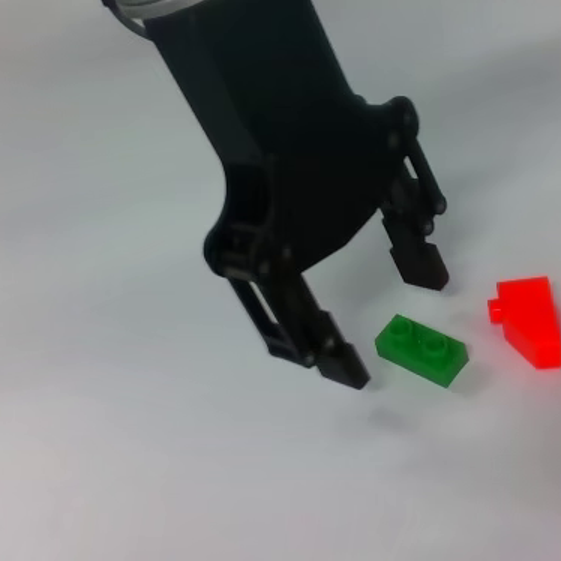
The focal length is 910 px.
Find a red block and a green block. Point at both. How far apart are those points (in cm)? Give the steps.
Red block: at (528, 320), depth ≈ 32.7 cm
Green block: at (422, 350), depth ≈ 33.5 cm
Offset in the image plane ≈ 3.9 cm
Depth offset = 33.5 − 32.7 = 0.8 cm
Straight-line distance = √(offset in the image plane² + depth offset²) = √(3.9² + 0.8²) = 4.0 cm
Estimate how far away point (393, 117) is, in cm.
29.4
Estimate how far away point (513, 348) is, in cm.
33.6
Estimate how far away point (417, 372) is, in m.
0.34
